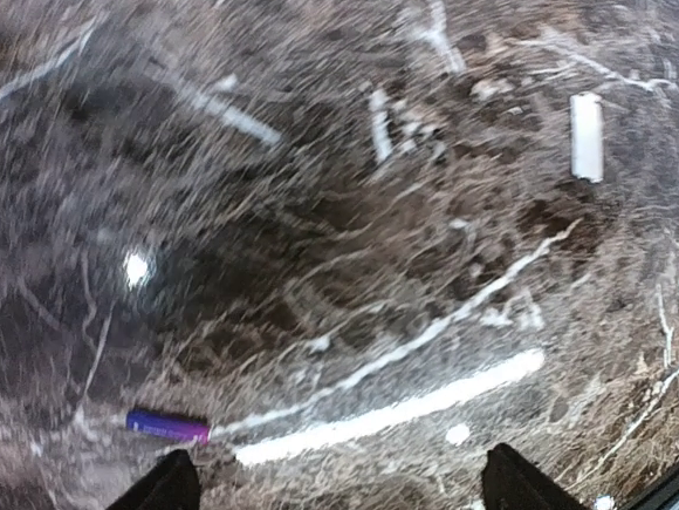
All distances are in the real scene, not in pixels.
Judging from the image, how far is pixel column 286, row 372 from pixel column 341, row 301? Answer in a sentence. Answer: The real-world distance between pixel column 286, row 372 and pixel column 341, row 301 is approximately 4.4 cm.
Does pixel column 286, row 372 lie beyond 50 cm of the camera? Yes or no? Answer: No
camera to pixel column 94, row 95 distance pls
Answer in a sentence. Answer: As far as I can tell, pixel column 94, row 95 is 17.6 cm from the camera.
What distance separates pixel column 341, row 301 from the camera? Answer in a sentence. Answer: Pixel column 341, row 301 has a depth from the camera of 19.5 cm.
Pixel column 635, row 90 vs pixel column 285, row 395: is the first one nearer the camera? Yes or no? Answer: No
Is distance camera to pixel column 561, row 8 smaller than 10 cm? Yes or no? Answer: No
